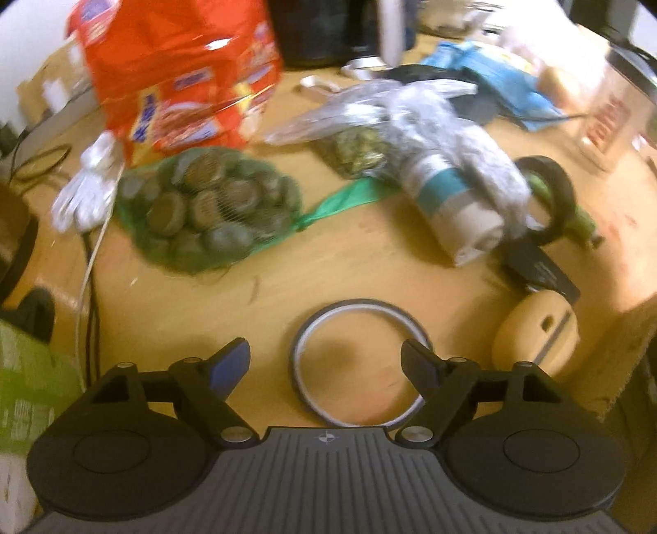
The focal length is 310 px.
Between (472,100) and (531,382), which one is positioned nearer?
(531,382)

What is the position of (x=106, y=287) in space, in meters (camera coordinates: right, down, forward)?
(-0.190, 0.012, 0.215)

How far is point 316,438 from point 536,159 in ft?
0.766

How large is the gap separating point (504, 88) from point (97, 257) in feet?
1.693

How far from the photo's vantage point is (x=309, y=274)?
21.5cm

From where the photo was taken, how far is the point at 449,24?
418 mm

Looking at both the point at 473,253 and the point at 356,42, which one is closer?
the point at 473,253

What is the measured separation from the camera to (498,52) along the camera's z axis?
1.095 ft

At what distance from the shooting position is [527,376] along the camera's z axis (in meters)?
0.078

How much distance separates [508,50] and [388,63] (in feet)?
0.975

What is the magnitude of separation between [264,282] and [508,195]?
0.575 feet

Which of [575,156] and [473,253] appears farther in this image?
[575,156]

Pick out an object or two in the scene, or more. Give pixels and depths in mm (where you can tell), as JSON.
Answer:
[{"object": "thin tape ring", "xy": [359, 362]}, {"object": "table", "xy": [369, 263], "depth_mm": 218}]

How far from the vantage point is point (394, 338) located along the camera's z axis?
193 millimetres

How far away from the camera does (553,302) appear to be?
154mm

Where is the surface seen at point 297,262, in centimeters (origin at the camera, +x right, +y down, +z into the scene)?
(-2.1, -0.9, 22.0)

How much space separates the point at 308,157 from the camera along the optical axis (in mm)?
270

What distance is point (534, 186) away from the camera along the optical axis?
0.806 ft
